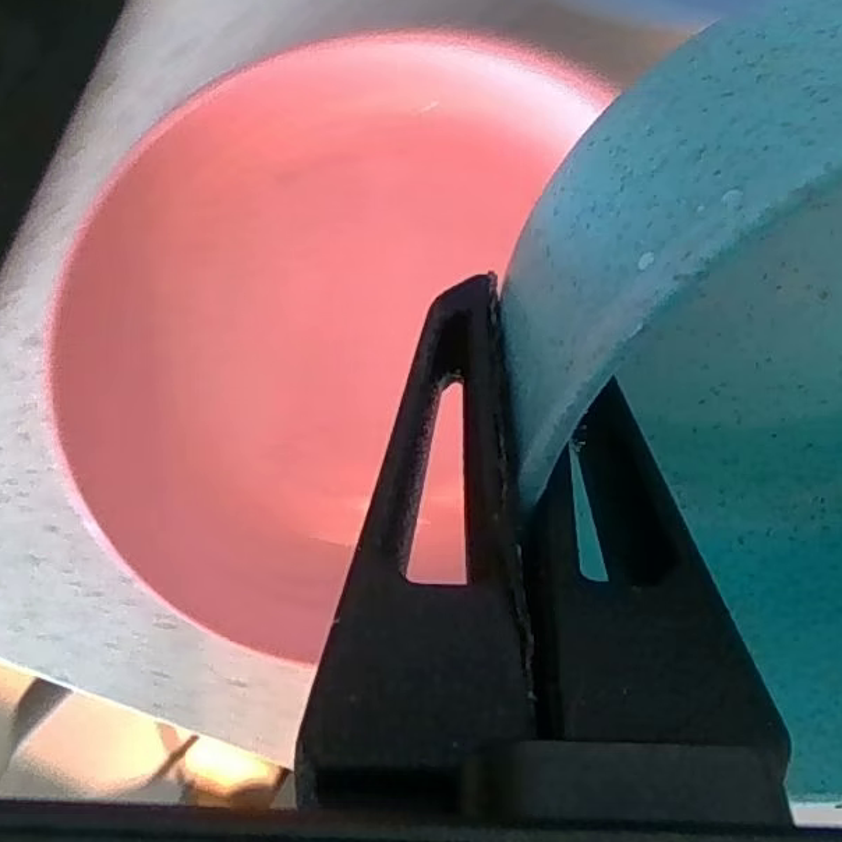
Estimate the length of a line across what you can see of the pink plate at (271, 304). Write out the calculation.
Actual size ~ 17.7 cm
Edge pixels: (132, 570), (414, 33)
Size in the image = sqrt((414 - 132)**2 + (570 - 33)**2) = 607 px
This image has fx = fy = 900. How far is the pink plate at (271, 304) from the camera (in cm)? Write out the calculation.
Distance = focal length * actual size / size in the image = 900 * 17.7 / 607 = 26.2 cm
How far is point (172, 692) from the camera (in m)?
0.328
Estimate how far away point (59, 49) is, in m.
0.253
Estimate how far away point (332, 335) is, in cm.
28.2
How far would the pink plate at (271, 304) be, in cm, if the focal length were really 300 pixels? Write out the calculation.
Distance = focal length * actual size / size in the image = 300 * 17.7 / 607 = 8.7 cm
